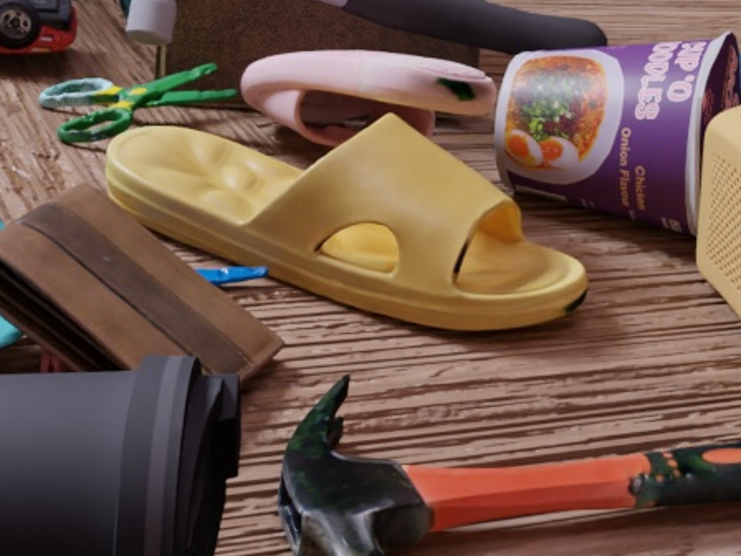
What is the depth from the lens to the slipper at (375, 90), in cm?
87.7
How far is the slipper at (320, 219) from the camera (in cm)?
77.3
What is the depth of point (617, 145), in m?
0.817
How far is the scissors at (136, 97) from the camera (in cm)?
93.9
